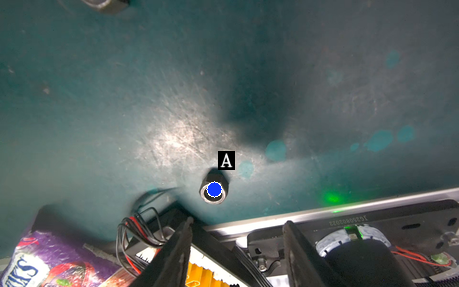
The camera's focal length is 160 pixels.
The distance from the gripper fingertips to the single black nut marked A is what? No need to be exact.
4 centimetres.
